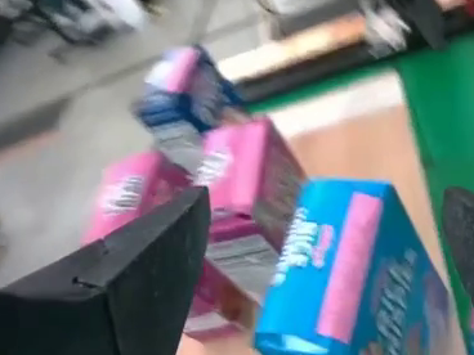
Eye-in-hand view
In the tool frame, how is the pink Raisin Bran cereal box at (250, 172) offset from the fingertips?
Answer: 3.0 centimetres left, 3.4 centimetres down and 8.9 centimetres forward
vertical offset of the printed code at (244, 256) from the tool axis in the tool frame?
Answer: 7.4 centimetres down
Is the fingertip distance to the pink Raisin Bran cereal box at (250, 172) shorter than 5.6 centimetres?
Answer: No
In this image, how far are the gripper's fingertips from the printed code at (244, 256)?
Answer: 11.1 centimetres
